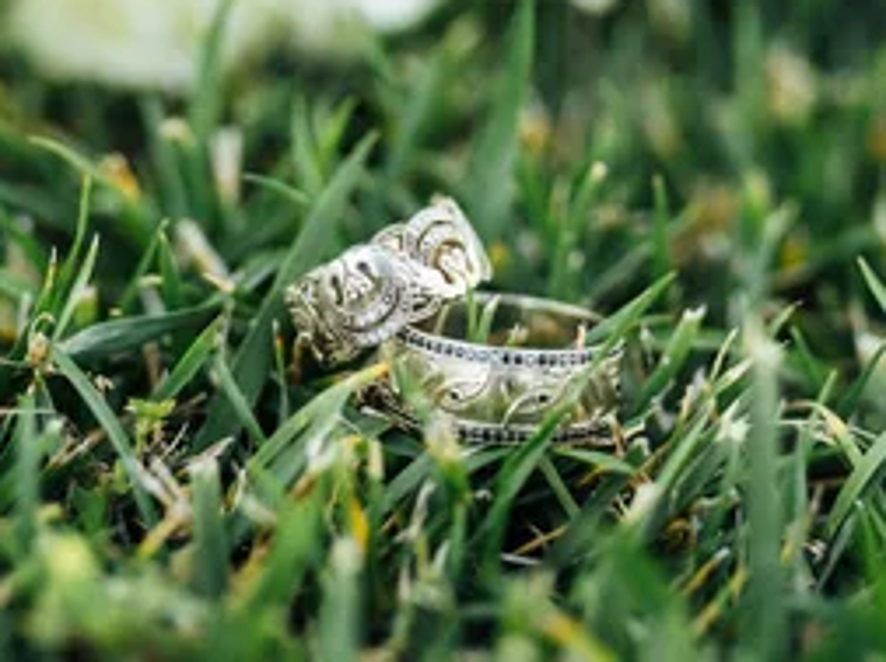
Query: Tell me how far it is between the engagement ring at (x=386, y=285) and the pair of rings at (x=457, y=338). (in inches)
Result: 0.9
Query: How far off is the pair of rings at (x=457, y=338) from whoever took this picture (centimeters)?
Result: 35.1
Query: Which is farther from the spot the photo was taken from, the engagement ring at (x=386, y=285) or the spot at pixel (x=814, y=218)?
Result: spot at pixel (x=814, y=218)
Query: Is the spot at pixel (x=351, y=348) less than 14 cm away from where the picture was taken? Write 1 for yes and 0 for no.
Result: 0
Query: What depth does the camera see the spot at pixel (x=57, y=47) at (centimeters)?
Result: 40.0
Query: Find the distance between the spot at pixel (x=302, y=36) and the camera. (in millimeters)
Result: 408
